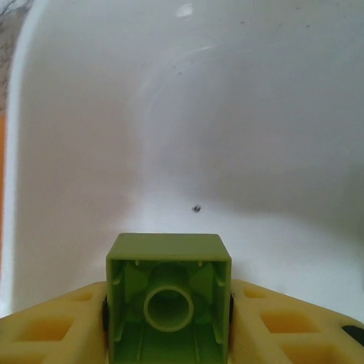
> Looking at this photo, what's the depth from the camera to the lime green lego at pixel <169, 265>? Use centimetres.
About 8.7 centimetres.
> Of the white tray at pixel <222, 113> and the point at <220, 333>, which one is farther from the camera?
The white tray at pixel <222, 113>.
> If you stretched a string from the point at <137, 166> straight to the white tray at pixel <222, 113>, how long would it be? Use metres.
About 0.045 metres.
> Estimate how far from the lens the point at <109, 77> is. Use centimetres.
About 11.9 centimetres.
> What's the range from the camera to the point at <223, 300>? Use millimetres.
About 80 millimetres.
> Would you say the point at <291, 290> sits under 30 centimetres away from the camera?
Yes.
